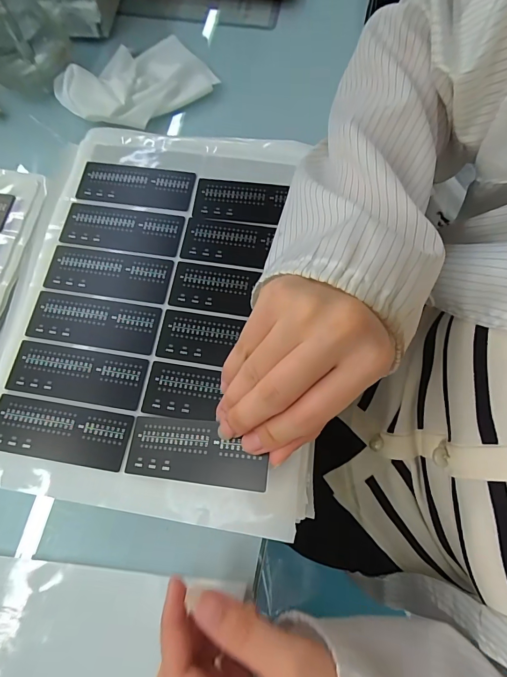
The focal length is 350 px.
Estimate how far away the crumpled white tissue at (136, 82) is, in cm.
35.6
